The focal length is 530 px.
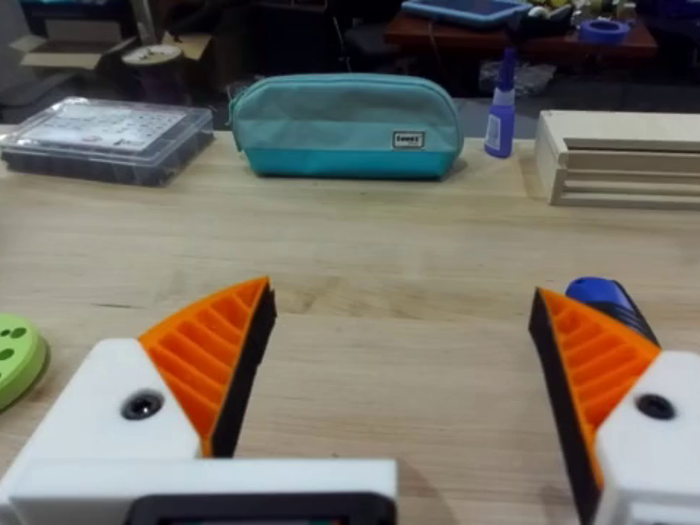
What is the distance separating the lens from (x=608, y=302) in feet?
1.156

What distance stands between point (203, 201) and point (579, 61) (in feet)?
3.720

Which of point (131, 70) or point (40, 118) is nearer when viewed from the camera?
point (40, 118)

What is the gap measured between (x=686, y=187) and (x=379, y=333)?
13.55 inches

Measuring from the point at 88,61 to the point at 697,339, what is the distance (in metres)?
3.318

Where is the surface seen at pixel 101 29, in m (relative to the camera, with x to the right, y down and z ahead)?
(-1.458, -1.373, 3.230)

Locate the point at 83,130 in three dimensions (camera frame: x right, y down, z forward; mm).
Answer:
(-289, -145, 602)

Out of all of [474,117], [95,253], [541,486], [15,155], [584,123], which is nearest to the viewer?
[541,486]

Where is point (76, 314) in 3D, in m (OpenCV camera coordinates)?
(-0.207, 0.039, 0.422)

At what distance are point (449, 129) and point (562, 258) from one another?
187 mm

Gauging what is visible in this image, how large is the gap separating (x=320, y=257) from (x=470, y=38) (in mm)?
1085

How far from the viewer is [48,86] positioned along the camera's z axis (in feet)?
9.653

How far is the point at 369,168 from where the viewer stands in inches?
21.97

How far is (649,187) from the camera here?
1.631ft

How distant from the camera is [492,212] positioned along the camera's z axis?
50.9 centimetres

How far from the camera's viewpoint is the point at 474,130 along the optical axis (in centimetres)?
137.7

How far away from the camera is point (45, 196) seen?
0.566 m

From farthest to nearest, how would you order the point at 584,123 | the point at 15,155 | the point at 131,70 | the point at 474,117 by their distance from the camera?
the point at 131,70 → the point at 474,117 → the point at 15,155 → the point at 584,123

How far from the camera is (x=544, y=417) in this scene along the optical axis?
32.7 cm

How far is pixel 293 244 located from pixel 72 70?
3072 mm

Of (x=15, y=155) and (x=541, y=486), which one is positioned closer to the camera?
(x=541, y=486)

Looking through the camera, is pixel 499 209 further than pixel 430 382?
Yes

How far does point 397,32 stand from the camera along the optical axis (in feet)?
4.569
